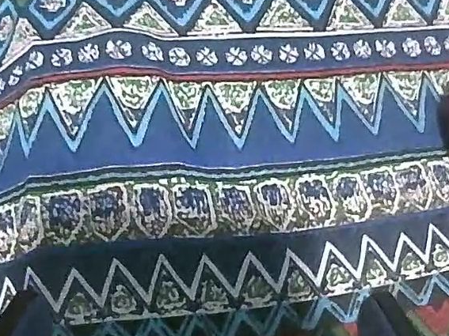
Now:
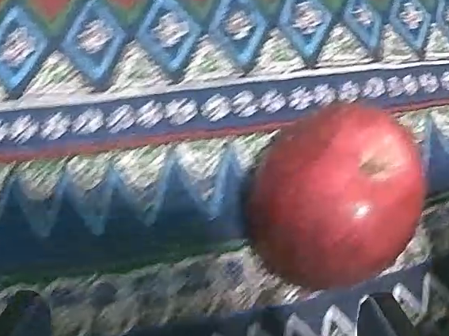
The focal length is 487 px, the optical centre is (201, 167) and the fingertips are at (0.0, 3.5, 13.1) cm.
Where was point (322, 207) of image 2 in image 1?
out of view
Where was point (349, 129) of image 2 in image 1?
out of view
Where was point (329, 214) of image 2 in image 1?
out of view
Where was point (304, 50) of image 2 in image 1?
out of view
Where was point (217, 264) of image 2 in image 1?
[428, 167]
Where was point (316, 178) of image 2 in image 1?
out of view
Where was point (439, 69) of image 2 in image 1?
out of view
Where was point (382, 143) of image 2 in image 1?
out of view
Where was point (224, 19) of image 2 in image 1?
out of view
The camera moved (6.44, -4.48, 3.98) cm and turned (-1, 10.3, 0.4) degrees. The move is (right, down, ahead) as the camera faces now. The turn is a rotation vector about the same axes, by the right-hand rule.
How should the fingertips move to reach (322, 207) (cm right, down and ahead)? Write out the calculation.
Match in image 1: out of view, so can't triangulate
Depth by eye ≈ 16.3 cm
Right of the camera ≈ 4.2 cm
Down from the camera ≈ 1.4 cm
Offset = (right, down, depth) - fingertips = (4.2, 1.4, 16.3) - (0.0, 3.5, 13.1) = (4.2, -2.1, 3.2) cm
Between the fingers? no
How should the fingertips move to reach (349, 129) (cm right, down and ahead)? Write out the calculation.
Match in image 1: out of view, so can't triangulate
Depth by eye ≈ 17.0 cm
Right of the camera ≈ 5.3 cm
Down from the camera ≈ -1.4 cm
Offset = (right, down, depth) - fingertips = (5.3, -1.4, 17.0) - (0.0, 3.5, 13.1) = (5.3, -4.9, 3.9) cm
Between the fingers? no
